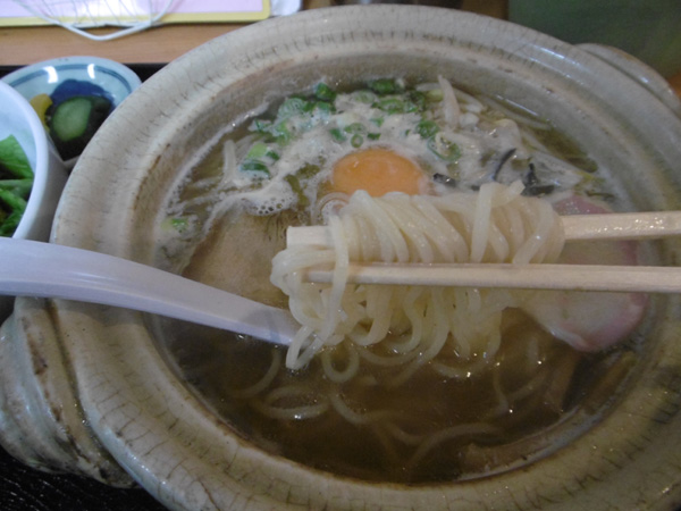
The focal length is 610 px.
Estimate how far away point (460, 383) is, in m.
0.200
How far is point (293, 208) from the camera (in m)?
0.236
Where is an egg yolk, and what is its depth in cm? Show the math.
Position in the image: (378, 174)
Edge pixels: (334, 170), (427, 178)
Span in pixels = sqrt((427 - 334)^2 + (178 - 170)^2) = 93 px
True span ≈ 3.8 cm
Distance from the camera = focal length * true span / span in pixels = 610 * 3.8 / 93 = 24.9 cm
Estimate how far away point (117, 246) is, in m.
0.193
